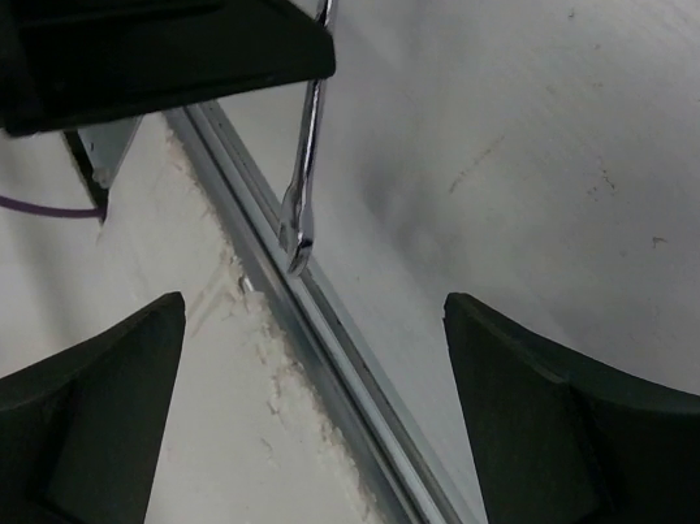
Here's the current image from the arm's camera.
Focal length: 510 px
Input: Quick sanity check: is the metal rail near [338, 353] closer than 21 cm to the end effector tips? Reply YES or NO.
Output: YES
